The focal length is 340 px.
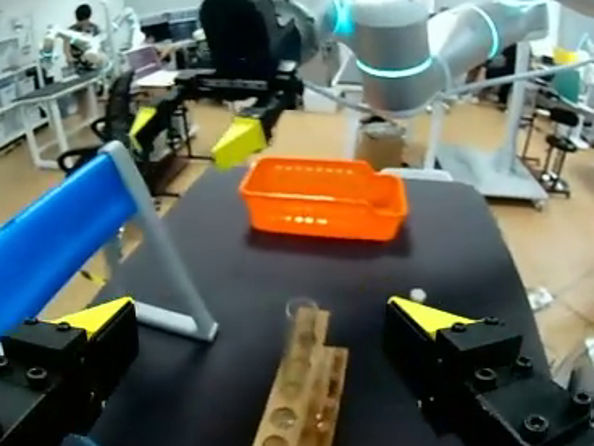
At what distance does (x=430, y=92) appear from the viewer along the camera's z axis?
0.405 meters

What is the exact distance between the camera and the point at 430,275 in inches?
21.07

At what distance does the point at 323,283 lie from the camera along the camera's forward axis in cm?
53.0

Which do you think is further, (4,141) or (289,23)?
(4,141)

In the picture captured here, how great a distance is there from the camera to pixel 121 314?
0.304 ft

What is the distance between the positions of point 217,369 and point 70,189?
27.8 centimetres

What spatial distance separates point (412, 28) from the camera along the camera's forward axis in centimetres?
32.5

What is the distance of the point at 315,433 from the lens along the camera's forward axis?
315 mm

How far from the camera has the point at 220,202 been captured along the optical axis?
2.352ft

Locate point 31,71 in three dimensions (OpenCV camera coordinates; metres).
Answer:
(-3.686, -2.011, 3.364)

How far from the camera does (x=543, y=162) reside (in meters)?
2.635

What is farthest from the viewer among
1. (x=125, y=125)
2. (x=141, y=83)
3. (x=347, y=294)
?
(x=141, y=83)

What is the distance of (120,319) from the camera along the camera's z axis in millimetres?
90

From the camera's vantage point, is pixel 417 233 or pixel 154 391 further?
pixel 417 233

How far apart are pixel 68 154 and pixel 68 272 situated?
4.800 feet

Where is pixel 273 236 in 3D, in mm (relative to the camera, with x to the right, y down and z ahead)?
(-42, 25, 626)

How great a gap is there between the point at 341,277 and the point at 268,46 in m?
0.374

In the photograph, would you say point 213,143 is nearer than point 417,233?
No

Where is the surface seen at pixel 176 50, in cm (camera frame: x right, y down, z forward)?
(-175.2, -252.5, 437.8)

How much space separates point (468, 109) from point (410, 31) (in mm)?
4433

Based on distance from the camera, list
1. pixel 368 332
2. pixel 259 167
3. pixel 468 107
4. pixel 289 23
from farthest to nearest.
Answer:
pixel 468 107, pixel 259 167, pixel 368 332, pixel 289 23

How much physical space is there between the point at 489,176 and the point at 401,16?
2.268 meters

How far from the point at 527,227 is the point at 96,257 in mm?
2616
